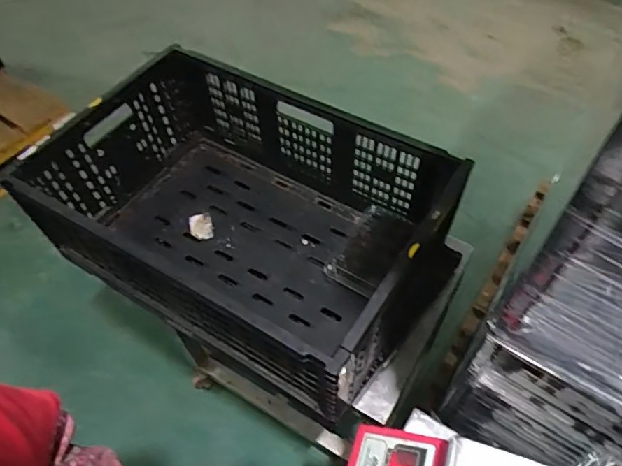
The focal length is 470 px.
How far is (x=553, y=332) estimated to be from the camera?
14.25 inches

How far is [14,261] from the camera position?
5.504 ft

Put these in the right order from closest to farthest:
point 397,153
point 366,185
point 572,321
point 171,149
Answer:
point 572,321, point 397,153, point 366,185, point 171,149

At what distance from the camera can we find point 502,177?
1702 mm

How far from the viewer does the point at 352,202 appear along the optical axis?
92.4cm

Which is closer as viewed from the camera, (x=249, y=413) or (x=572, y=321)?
(x=572, y=321)

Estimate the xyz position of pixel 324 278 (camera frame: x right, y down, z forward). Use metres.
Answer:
(0.025, 0.081, 0.832)

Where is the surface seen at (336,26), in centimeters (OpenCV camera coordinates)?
(12.3, -99.8, 232.9)

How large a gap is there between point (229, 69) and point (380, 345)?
0.56m

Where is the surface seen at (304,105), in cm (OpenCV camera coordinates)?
(-1.2, -21.6, 81.4)

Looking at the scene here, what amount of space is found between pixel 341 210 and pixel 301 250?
0.12 metres

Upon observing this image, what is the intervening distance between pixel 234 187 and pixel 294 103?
10.32 inches

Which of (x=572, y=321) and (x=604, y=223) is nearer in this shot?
(x=604, y=223)

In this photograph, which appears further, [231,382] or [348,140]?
[231,382]

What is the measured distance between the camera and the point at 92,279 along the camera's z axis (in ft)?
5.01

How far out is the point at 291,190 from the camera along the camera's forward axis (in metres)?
0.97

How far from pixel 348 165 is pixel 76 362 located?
1.11 metres

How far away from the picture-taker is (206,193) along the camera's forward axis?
0.99 m

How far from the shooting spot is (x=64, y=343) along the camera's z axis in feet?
4.84

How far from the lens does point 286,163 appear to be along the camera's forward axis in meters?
0.95

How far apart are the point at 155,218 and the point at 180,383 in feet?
2.10

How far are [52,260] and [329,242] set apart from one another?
3.708 feet

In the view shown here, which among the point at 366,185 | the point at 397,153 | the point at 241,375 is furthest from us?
the point at 241,375
